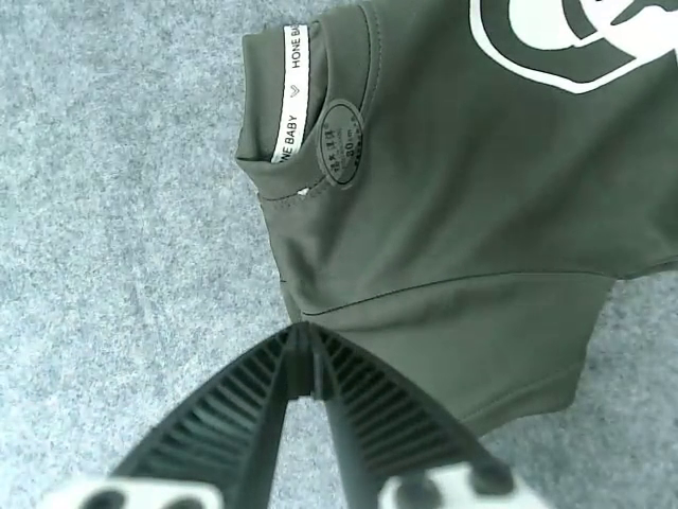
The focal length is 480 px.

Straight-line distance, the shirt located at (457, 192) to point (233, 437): 167 mm.
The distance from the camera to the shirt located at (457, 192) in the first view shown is 225 mm.
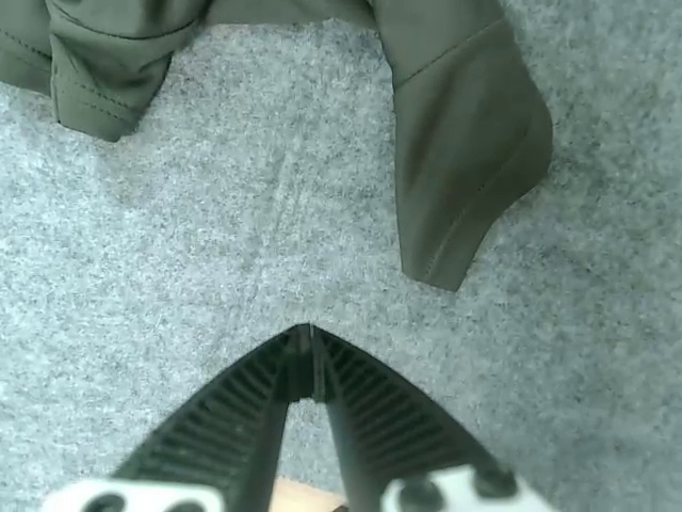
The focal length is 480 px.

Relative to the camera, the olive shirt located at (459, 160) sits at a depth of 201 mm.
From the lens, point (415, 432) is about 91 mm away.
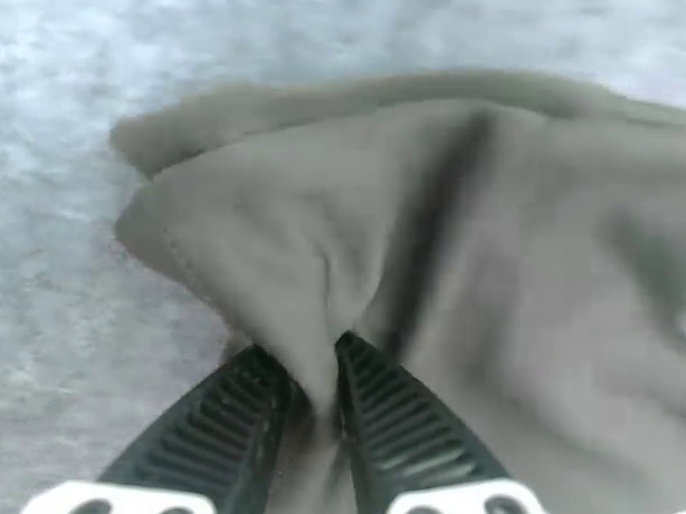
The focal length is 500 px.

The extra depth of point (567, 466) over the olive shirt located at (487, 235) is 30 mm.
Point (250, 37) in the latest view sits 100 mm from the camera.
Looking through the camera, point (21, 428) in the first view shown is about 254 mm away.
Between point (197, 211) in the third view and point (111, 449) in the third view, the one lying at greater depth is point (111, 449) in the third view.
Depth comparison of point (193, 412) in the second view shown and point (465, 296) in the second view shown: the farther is point (465, 296) in the second view shown.
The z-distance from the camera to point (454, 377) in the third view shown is 137 mm.
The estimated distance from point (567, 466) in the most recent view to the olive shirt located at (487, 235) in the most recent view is 81 mm.
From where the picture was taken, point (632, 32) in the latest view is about 105 mm away.
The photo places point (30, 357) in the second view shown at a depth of 243 mm.
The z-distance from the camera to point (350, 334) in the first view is 235 mm.
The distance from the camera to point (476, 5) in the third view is 101 mm.
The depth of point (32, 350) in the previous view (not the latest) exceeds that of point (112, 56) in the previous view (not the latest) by 48 mm.
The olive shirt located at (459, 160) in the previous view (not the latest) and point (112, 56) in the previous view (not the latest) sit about 147 mm from each other.
